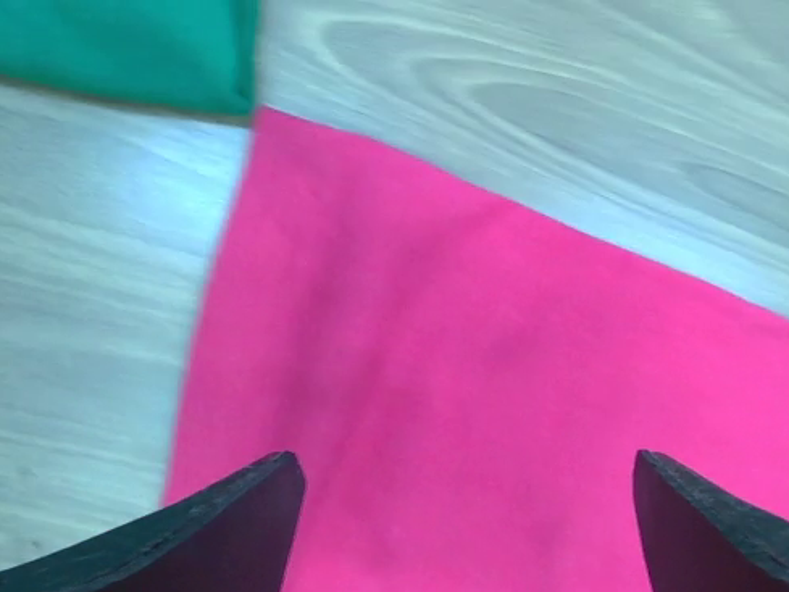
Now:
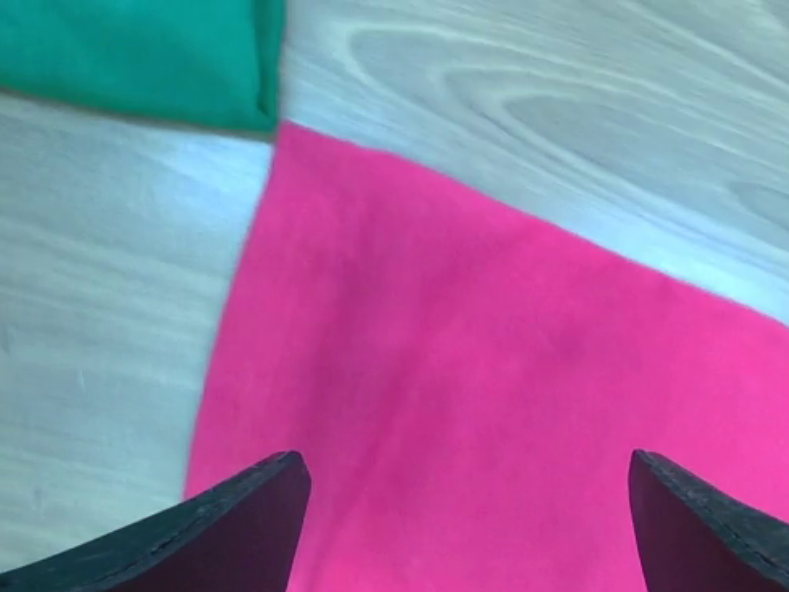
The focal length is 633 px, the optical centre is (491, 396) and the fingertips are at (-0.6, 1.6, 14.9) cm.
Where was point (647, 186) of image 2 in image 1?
[607, 167]
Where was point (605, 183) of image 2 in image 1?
[567, 164]
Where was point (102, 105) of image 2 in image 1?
[86, 91]
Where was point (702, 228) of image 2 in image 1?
[659, 206]
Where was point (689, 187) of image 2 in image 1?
[646, 169]
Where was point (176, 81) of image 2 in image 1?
[157, 66]
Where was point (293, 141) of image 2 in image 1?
[270, 125]
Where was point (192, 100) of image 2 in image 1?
[173, 85]
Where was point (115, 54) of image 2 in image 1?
[99, 39]
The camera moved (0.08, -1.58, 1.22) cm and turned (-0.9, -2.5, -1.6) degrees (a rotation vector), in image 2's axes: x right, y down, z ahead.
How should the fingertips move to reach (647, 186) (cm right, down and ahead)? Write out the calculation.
In image 1: (607, 167)
Lens distortion: small
Without the rotation = (607, 167) rotated by (0.9, 2.5, 1.6) degrees = (643, 157)
Disparity in y = 157 - 186 = -29 px
Pixels from centre = 157 - 396 = -239 px
Depth = (focal length * move down - pixels from centre * move ahead) / disparity = (633 * (-1.58) - (-239) * 1.22) / (-29) = (-1000.14 - (-291.58)) / (-29) = -708.56 / (-29) = 24.4 cm
Right of the camera = (x - centre x) * depth / focal length = (647 - 491) * 24.4 / 633 = 6.0 cm
Down from the camera = (y - centre y) * depth / focal length = (186 - 396) * 24.4 / 633 = -8.1 cm
Offset = (right, down, depth) - fingertips = (6.0, -8.1, 24.4) - (-0.6, 1.6, 14.9) = (6.6, -9.7, 9.5) cm
Between the fingers? no
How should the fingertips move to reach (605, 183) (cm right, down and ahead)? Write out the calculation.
In image 1: (567, 164)
Lens distortion: small
Without the rotation = (567, 164) rotated by (0.9, 2.5, 1.6) degrees = (602, 154)
Disparity in y = 154 - 183 = -29 px
Pixels from centre = 154 - 396 = -242 px
Depth = (focal length * move down - pixels from centre * move ahead) / disparity = (633 * (-1.58) - (-242) * 1.22) / (-29) = (-1000.14 - (-295.24)) / (-29) = -704.9 / (-29) = 24.3 cm
Right of the camera = (x - centre x) * depth / focal length = (605 - 491) * 24.3 / 633 = 4.4 cm
Down from the camera = (y - centre y) * depth / focal length = (183 - 396) * 24.3 / 633 = -8.2 cm
Offset = (right, down, depth) - fingertips = (4.4, -8.2, 24.3) - (-0.6, 1.6, 14.9) = (5.0, -9.8, 9.4) cm
Between the fingers? no
